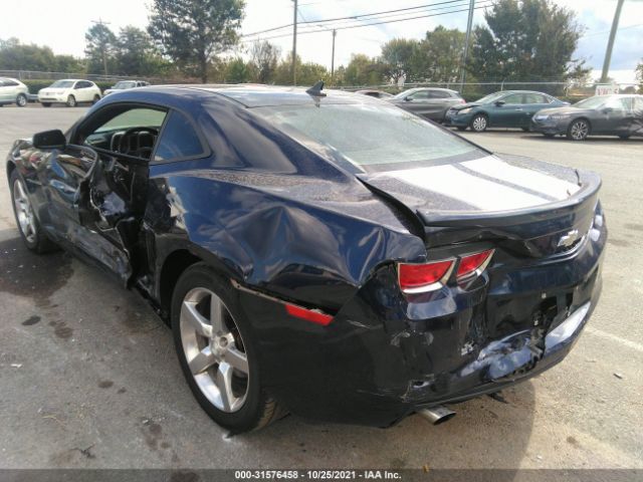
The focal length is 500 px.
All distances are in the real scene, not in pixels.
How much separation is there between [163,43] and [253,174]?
54.6m

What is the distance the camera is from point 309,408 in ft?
6.31

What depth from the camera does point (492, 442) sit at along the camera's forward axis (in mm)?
2266

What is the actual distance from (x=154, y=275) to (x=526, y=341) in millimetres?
1866

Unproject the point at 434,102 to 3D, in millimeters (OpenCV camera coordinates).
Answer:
(4215, -5152, 18516)

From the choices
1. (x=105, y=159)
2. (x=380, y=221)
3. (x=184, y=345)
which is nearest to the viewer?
(x=380, y=221)

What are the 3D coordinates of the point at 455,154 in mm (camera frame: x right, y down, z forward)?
(752, -487, 2785)

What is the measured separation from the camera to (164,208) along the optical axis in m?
2.49

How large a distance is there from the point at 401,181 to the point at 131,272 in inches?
66.9

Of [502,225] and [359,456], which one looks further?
[359,456]

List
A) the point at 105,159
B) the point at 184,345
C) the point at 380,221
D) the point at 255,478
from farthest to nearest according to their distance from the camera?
the point at 105,159 > the point at 184,345 > the point at 255,478 > the point at 380,221

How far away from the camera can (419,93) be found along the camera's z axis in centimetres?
1869

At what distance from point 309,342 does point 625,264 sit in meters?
3.78

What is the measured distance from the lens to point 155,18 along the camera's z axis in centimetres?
4975

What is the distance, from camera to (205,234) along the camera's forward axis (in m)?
2.14

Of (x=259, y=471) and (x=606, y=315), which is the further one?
(x=606, y=315)

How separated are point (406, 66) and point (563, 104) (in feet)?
203

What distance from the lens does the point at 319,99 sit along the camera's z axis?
3.02 metres

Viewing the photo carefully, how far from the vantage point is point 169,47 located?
50562 millimetres

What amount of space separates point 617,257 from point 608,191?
3080 millimetres

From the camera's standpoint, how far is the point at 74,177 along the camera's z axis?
3355 millimetres

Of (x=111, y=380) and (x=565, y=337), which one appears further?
(x=111, y=380)

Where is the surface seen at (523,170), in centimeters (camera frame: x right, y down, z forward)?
(106, -37, 261)
